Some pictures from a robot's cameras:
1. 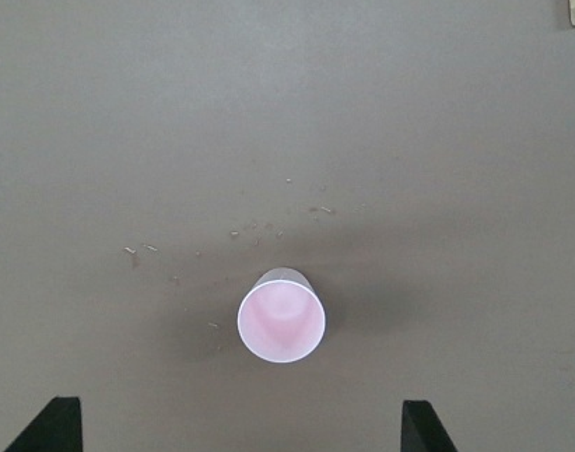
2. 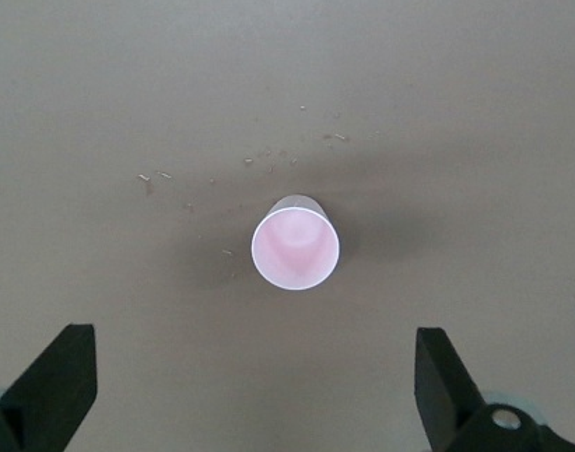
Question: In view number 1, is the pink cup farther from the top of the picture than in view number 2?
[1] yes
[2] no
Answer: [1] yes

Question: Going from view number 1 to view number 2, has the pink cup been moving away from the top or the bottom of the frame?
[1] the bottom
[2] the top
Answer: [1] the bottom

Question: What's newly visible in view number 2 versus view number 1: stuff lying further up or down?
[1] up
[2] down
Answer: [2] down

